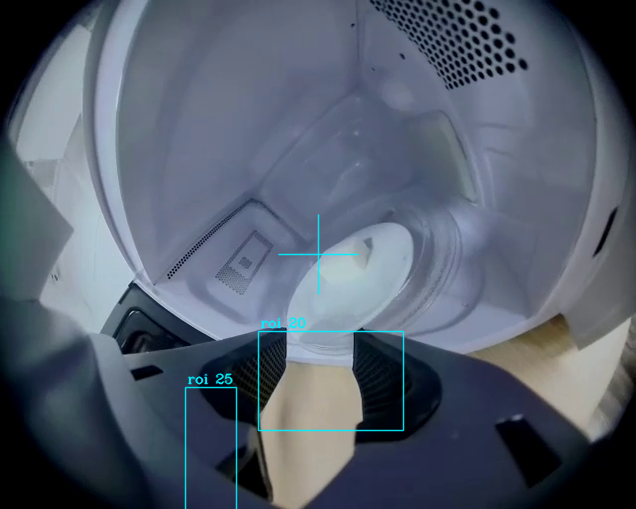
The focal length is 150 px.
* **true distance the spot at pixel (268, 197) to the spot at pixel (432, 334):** 36 centimeters
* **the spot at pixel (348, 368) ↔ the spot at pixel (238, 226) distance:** 29 centimeters
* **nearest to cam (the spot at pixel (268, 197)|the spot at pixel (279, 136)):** The spot at pixel (279, 136)
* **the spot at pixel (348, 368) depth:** 15 centimeters
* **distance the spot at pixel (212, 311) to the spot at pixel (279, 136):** 28 centimeters
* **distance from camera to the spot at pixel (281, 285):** 28 centimeters
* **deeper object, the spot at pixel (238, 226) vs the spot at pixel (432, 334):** The spot at pixel (238, 226)
